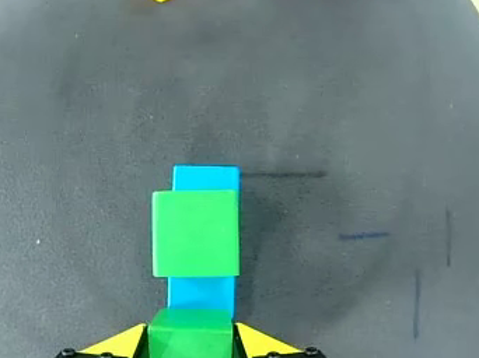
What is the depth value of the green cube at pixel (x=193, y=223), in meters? 0.101 m
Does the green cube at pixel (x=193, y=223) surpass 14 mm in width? yes
